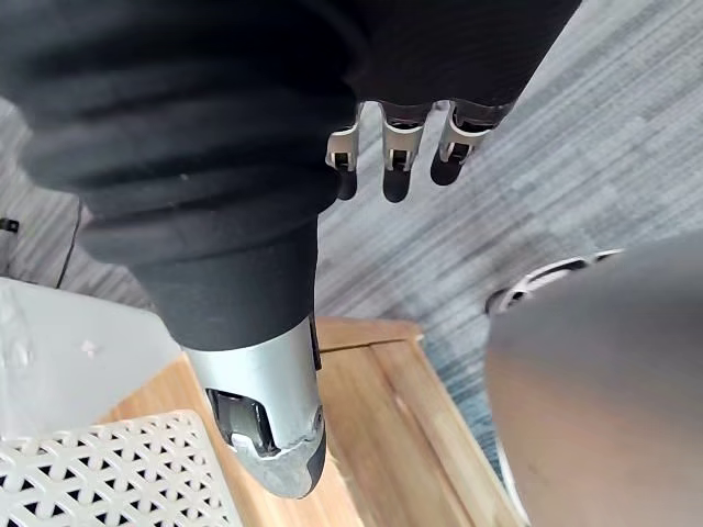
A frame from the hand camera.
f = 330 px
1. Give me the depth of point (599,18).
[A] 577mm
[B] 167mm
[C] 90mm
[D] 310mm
A
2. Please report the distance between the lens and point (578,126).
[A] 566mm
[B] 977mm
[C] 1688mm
A
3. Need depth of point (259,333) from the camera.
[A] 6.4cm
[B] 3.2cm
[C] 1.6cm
A
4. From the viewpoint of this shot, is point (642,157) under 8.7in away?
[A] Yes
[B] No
B
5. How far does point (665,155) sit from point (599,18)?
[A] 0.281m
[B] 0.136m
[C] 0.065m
A
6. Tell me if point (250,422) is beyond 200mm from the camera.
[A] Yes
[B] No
B
